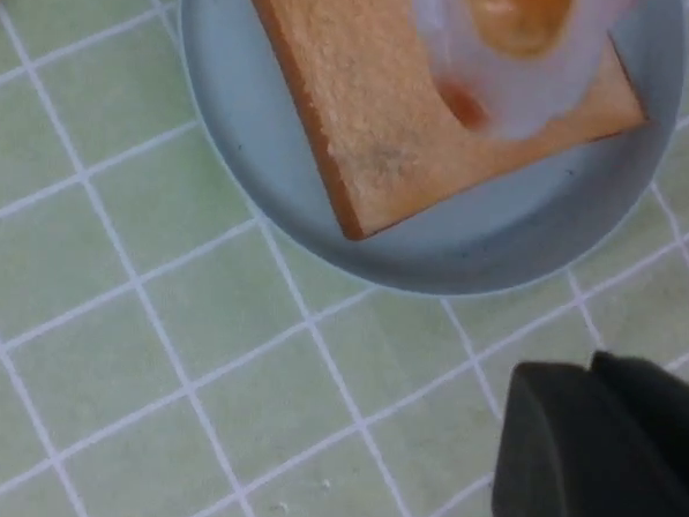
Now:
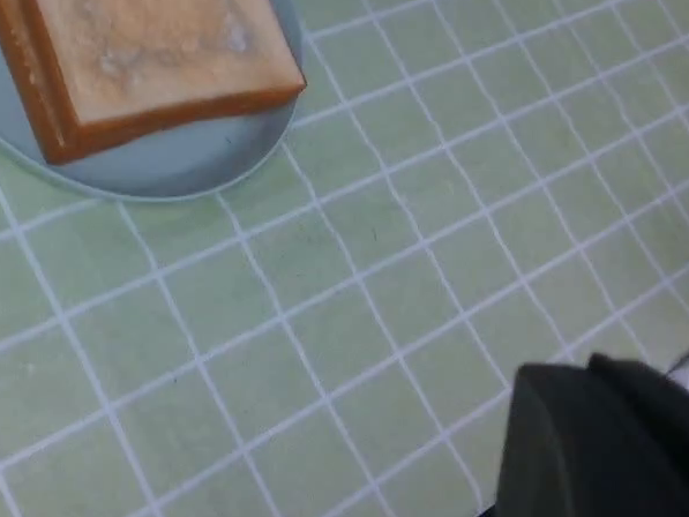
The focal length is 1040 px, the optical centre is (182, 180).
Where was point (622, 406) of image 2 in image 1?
on the gripper
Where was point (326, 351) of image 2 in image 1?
hidden
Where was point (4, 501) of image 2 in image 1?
out of view
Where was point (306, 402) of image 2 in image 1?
hidden
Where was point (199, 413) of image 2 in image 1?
out of view
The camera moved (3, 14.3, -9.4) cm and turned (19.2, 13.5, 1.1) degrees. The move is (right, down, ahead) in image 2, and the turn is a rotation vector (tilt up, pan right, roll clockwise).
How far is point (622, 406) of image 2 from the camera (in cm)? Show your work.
In image 1: it moves with the camera, so can't triangulate
Depth ≈ 10.3 cm
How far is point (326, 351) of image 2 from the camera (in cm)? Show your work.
In image 1: hidden, so can't triangulate
Depth ≈ 45.9 cm
